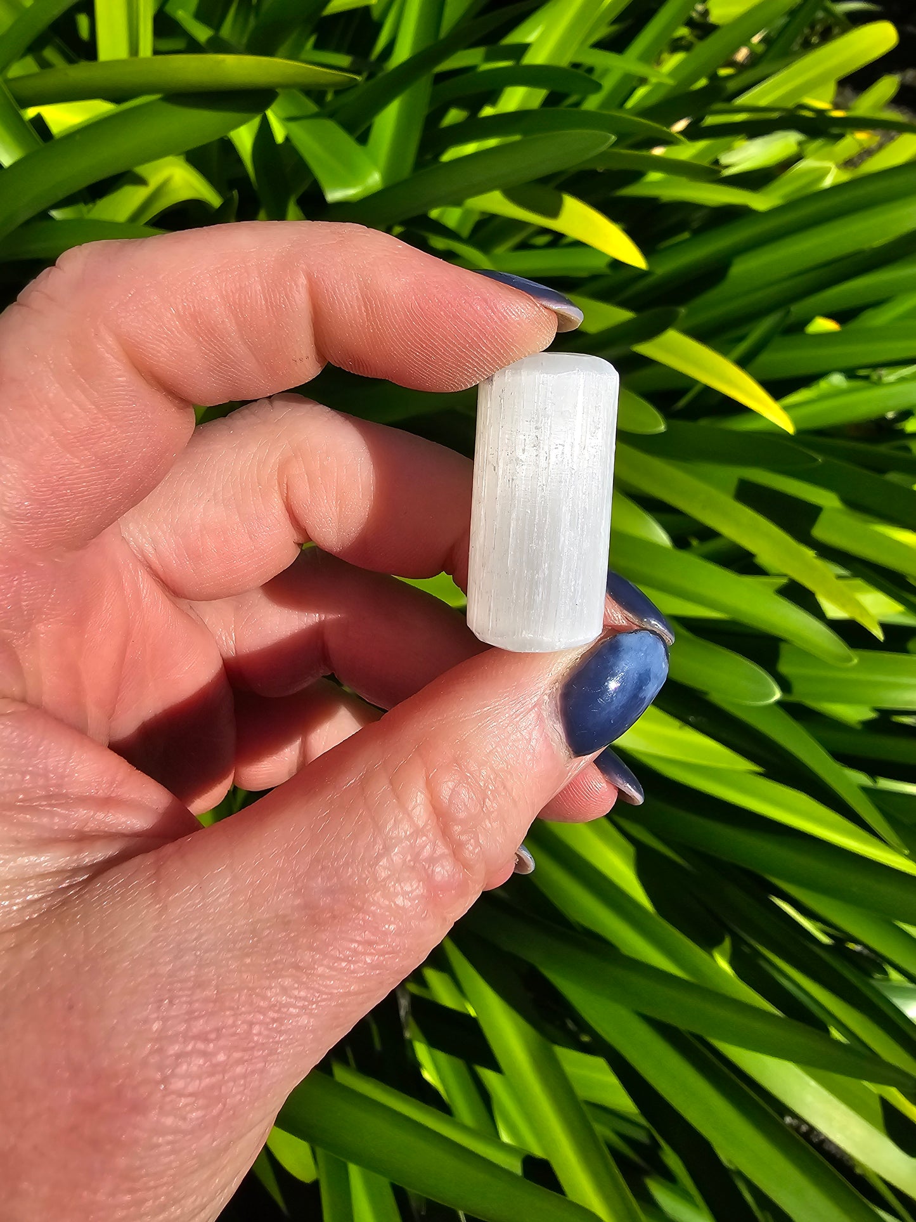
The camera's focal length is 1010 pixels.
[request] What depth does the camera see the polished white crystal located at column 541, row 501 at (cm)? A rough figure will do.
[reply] It's 10 cm away.
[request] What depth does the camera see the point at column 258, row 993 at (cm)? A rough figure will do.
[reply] It's 10 cm away.
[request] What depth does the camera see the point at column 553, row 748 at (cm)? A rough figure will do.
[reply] It's 11 cm away.
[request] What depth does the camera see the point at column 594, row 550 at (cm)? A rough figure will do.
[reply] It's 11 cm away.
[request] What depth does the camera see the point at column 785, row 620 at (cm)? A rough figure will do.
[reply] It's 15 cm away.
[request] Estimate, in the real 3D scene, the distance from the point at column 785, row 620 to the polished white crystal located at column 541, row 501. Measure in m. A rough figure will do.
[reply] Around 0.07 m.
